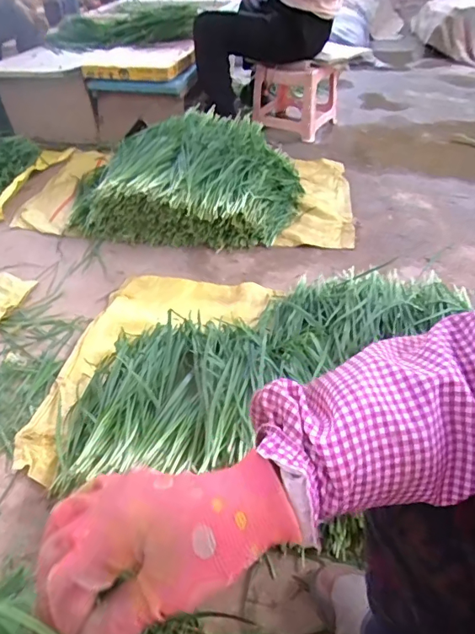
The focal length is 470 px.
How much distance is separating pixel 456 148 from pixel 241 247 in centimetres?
103.2

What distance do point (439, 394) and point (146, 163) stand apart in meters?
1.11

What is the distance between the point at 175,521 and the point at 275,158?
4.569 feet

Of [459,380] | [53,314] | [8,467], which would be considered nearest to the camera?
[459,380]

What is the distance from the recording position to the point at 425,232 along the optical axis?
1335 millimetres

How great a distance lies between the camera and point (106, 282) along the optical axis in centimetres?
115.1

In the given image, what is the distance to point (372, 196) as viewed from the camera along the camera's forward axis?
4.794ft

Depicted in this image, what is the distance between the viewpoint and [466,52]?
2337mm

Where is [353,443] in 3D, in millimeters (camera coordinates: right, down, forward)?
(66, 72, 269)

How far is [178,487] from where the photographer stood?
253 mm

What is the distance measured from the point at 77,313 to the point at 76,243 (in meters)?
0.29

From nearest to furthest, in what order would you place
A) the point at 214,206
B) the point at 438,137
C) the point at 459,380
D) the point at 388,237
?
the point at 459,380 < the point at 214,206 < the point at 388,237 < the point at 438,137

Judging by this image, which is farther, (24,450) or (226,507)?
(24,450)

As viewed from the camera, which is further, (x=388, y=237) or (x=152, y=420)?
(x=388, y=237)

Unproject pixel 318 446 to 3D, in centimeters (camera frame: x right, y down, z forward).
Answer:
(4.6, 7.4, 26.8)

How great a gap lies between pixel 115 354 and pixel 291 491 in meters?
0.72

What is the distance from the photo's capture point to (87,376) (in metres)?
0.89

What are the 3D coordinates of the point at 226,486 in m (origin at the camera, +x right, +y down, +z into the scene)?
(-0.006, 0.093, 0.258)

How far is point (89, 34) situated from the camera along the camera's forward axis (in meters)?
1.79

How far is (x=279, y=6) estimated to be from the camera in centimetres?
153.0

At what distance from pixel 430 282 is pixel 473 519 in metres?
0.75

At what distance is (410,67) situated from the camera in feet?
7.68

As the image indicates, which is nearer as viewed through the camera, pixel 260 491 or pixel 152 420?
pixel 260 491
